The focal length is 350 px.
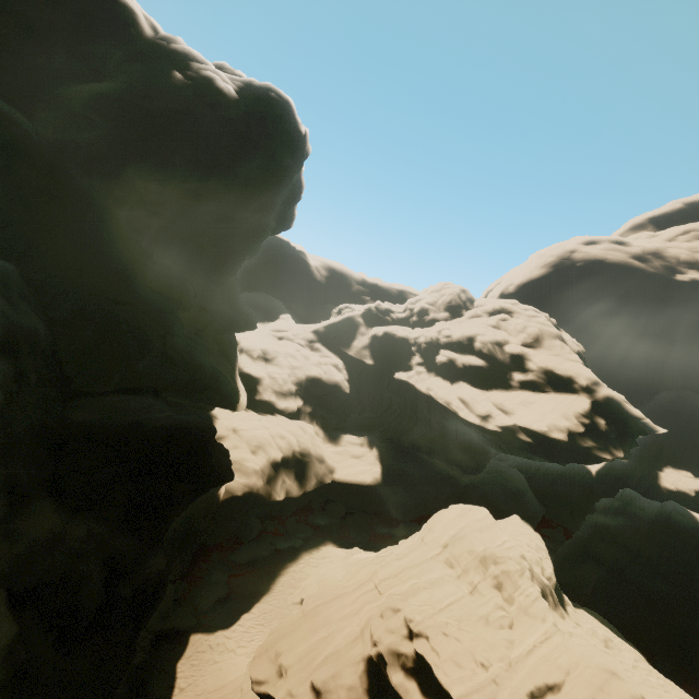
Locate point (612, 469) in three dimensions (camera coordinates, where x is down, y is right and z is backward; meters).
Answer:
(16.18, 35.53, -47.28)

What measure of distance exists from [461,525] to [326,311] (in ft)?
171

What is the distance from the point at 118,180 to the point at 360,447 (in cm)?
2880

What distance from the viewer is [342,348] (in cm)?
4606

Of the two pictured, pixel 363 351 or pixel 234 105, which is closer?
pixel 234 105

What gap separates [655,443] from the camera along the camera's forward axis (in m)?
50.2

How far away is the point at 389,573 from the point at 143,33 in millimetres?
35594

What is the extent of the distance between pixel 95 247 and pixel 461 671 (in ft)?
77.3

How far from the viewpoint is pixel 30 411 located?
12.0 m

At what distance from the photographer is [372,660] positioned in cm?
1265

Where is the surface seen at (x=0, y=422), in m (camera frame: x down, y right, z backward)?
(2.16, -10.39, -10.41)

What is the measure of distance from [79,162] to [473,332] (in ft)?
113

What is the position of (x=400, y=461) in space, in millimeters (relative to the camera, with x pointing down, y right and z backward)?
(11561, 5245, -36094)

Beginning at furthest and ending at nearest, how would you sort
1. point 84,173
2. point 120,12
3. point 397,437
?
1. point 397,437
2. point 120,12
3. point 84,173

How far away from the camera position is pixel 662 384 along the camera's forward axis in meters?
60.8

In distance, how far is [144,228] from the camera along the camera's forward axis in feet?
66.2

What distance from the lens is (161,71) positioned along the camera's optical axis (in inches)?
827

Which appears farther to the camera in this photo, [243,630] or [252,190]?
[252,190]

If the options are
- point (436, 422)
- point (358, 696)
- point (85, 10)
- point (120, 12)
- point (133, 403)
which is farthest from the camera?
point (436, 422)

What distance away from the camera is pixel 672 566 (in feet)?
84.8

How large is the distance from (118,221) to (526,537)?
28.7 metres

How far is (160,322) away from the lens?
719 inches
